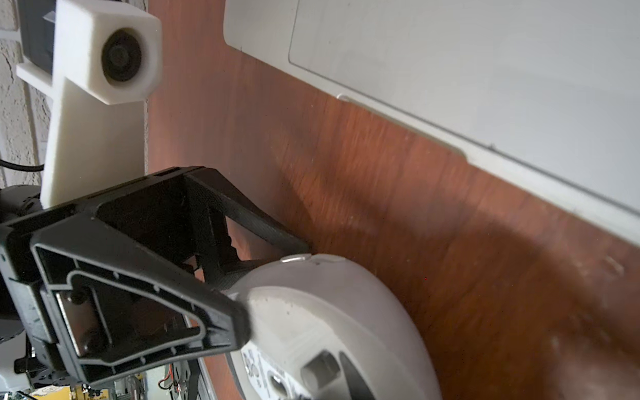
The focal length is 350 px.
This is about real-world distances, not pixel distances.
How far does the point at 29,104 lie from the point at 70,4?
0.506m

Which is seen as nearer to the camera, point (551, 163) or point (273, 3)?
point (551, 163)

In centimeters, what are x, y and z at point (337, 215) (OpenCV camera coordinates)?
(0.6, 0.6, 13.8)

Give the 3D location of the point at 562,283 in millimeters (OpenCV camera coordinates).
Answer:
(52, 17, 77)

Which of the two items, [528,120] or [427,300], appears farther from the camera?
[427,300]

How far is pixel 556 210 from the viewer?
0.251 feet

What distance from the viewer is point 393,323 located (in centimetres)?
9.2

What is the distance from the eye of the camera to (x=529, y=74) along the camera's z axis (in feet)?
0.245

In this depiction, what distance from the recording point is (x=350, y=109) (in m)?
0.127

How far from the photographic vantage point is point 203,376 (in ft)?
1.061

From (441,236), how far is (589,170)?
39mm

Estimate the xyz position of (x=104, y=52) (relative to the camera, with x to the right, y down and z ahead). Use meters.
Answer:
(-0.079, -0.050, 0.125)

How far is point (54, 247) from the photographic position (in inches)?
4.63

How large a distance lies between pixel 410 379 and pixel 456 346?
0.086ft

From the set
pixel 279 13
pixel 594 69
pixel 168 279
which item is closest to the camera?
pixel 594 69

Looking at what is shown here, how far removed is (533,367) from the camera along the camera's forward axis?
83mm

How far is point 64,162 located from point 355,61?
0.128 metres

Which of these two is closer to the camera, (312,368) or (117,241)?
(312,368)

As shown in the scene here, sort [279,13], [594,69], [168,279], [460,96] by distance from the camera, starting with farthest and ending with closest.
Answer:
[279,13], [168,279], [460,96], [594,69]

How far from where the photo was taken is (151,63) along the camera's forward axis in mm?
137

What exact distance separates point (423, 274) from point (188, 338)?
8.4 cm

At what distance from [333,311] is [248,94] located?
5.61 inches

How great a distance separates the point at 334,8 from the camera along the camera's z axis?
125 millimetres
